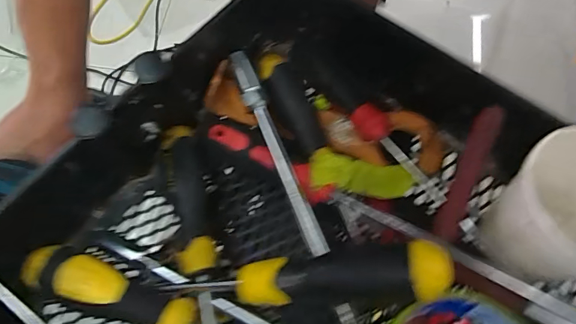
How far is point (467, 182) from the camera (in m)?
0.241
